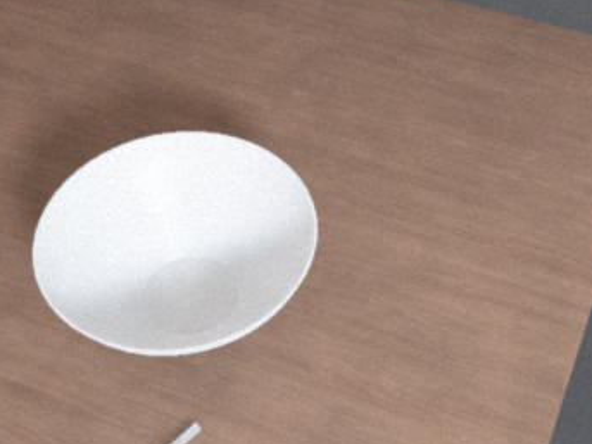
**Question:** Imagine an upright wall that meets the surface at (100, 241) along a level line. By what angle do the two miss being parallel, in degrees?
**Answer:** 41 deg.

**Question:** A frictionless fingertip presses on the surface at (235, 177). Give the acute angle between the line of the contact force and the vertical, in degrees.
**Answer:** 53 deg.

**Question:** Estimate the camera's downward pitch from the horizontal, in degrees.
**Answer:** 50 deg.

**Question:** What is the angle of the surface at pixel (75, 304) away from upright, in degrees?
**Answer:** 36 deg.

